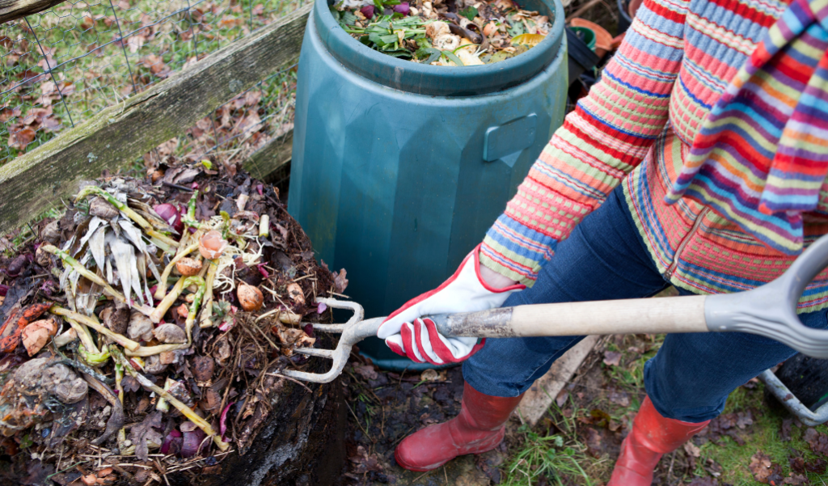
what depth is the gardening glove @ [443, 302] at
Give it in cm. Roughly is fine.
122 cm
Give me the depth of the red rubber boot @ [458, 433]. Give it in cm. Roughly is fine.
177 cm
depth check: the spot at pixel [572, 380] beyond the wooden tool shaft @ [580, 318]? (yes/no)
yes
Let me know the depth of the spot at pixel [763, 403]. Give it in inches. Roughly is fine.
82 in
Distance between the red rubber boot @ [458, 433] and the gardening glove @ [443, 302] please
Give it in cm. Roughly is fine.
65 cm
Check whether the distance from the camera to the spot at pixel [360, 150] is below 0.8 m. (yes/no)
no
